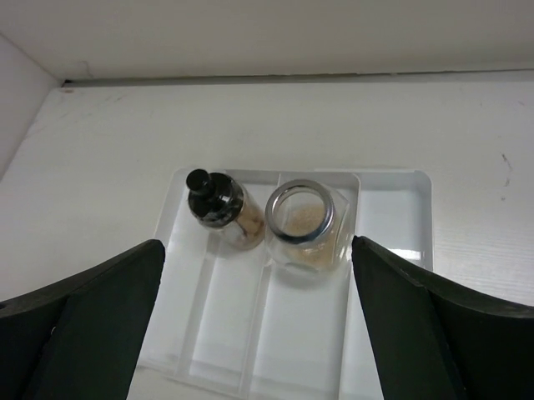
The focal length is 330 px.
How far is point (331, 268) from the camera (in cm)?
37.9
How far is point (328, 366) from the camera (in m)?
0.35
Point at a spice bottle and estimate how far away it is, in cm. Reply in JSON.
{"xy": [221, 204], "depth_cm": 34.1}
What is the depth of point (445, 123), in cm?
43.0
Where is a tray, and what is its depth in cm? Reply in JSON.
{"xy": [242, 328], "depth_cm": 39.6}
